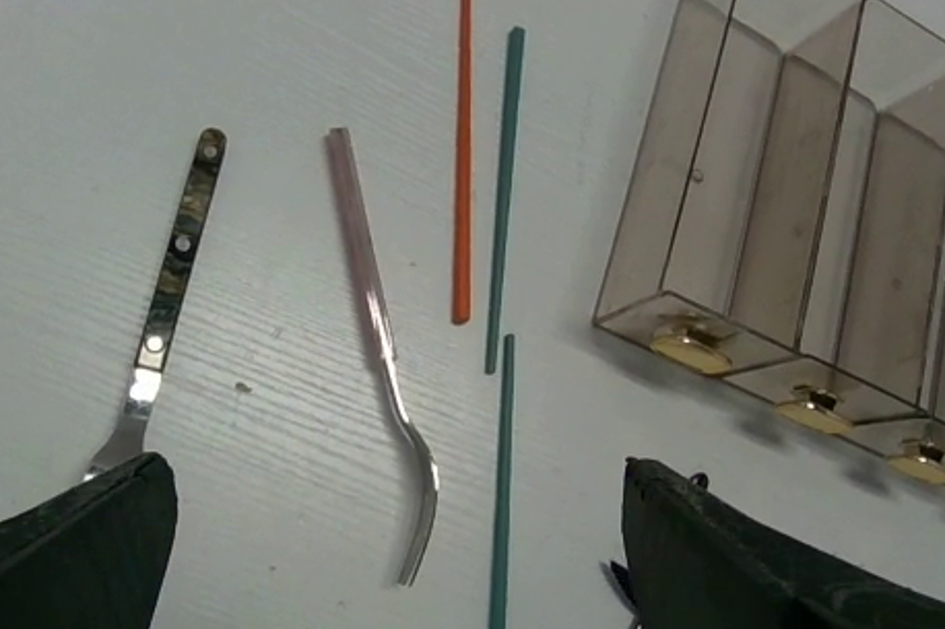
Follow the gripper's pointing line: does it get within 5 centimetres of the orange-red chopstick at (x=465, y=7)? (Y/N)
N.
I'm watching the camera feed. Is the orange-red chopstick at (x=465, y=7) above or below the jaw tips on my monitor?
Above.
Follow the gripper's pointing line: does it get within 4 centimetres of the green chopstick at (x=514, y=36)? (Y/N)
N.
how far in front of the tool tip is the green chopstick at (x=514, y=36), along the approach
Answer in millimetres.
About 335 millimetres.
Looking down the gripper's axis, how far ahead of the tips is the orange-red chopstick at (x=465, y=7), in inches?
About 13.4 inches.
